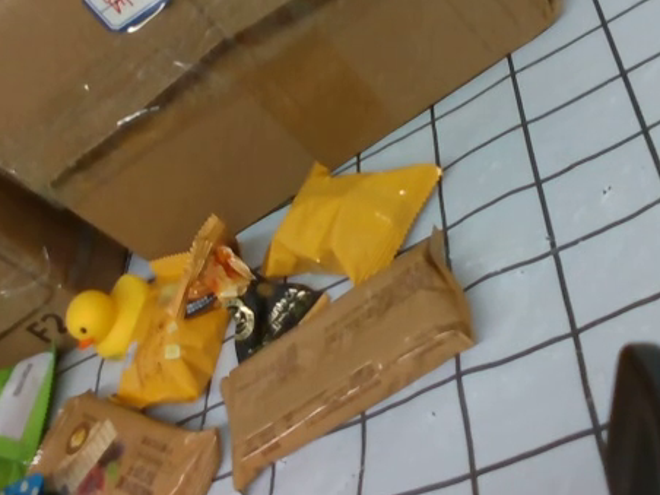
At full length, the long brown wrapper @ (400,323) measures close to 121 mm.
Relative to the camera, the long brown wrapper @ (400,323) sits at a depth of 369 mm.
